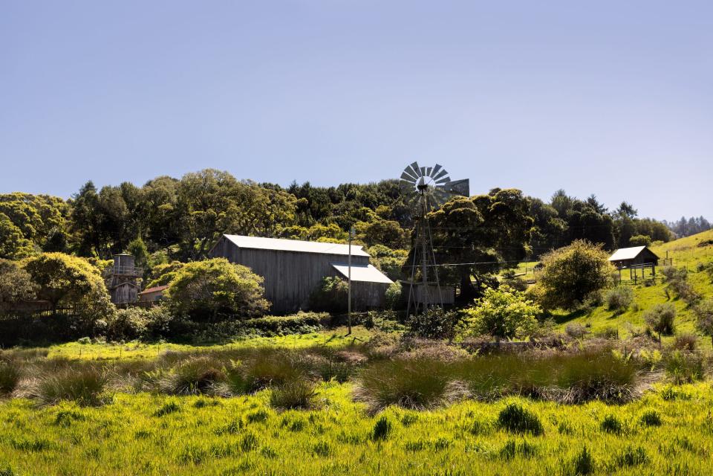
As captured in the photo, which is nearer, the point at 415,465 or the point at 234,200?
the point at 415,465

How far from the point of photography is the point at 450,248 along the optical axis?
4975cm

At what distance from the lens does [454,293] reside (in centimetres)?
5222

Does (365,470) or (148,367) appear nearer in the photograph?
(365,470)

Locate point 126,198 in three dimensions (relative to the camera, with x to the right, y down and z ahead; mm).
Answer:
(-33207, -5740, 73375)

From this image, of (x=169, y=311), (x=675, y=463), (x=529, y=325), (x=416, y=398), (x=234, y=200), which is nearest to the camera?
(x=675, y=463)

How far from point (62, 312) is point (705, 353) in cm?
3602

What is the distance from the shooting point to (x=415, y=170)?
41.3 metres

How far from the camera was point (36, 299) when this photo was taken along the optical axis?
117 ft

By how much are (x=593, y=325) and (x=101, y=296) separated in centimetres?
3265

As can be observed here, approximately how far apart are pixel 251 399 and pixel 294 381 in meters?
1.05

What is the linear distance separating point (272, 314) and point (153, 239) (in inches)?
1522

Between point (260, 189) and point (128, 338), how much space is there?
135 feet

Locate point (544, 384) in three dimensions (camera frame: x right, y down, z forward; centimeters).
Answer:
(406, 315, 1095)

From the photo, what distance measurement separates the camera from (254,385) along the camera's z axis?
12.8 m

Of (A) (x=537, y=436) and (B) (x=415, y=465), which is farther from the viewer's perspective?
(A) (x=537, y=436)

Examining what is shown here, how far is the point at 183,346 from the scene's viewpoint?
1265 inches

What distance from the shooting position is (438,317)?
105 feet

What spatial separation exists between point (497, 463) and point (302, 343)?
27.6 metres

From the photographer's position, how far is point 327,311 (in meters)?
46.5

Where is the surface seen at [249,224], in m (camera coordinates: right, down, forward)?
(-15.00, -1.92, 71.00)

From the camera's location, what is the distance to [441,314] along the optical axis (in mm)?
34031

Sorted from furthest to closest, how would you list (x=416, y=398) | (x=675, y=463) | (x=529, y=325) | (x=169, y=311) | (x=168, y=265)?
(x=168, y=265)
(x=169, y=311)
(x=529, y=325)
(x=416, y=398)
(x=675, y=463)
